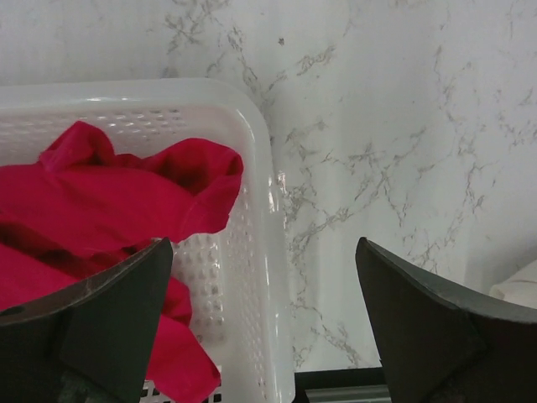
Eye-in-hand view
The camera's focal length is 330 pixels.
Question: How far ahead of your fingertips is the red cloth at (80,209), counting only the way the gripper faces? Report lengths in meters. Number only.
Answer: 0.051

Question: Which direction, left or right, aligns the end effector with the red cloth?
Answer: left

